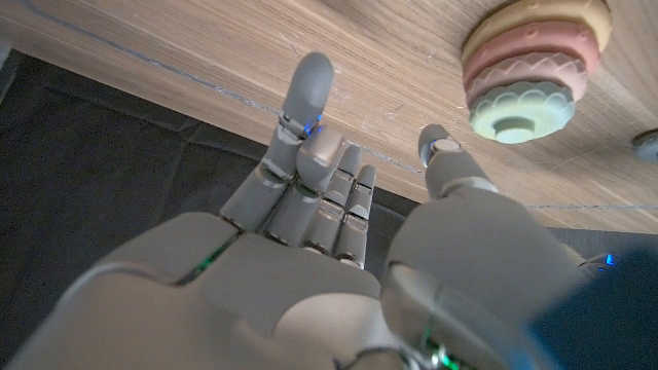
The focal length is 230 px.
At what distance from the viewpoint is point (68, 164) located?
548mm

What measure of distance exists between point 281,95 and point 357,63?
16.7 centimetres

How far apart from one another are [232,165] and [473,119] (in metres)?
0.61

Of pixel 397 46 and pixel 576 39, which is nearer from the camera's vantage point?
pixel 576 39

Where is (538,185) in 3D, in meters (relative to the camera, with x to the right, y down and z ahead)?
(0.403, -0.014, 0.450)

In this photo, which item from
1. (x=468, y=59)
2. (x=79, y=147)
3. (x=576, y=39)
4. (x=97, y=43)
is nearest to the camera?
(x=576, y=39)

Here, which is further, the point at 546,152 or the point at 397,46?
the point at 546,152

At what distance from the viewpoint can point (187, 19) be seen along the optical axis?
0.28m

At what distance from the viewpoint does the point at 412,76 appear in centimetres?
26.6

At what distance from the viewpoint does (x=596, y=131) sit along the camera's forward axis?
26.9cm

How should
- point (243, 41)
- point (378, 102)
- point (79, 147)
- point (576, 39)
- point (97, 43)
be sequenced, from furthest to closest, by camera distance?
point (79, 147) > point (97, 43) > point (378, 102) > point (243, 41) > point (576, 39)

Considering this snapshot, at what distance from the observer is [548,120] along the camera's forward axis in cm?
16.8

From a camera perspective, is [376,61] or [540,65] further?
[376,61]

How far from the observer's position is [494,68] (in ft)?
0.56

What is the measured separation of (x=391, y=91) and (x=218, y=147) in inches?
20.60

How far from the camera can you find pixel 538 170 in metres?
0.39

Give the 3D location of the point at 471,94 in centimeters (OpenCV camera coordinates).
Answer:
(11.6, -7.7, 19.2)

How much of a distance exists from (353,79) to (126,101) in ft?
2.06

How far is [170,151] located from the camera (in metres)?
0.61

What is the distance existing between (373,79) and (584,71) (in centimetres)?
18.8

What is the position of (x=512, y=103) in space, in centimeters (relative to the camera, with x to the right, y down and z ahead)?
(12.8, -5.9, 16.4)

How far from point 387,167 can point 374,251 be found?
0.32m

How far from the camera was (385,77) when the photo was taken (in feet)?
0.92
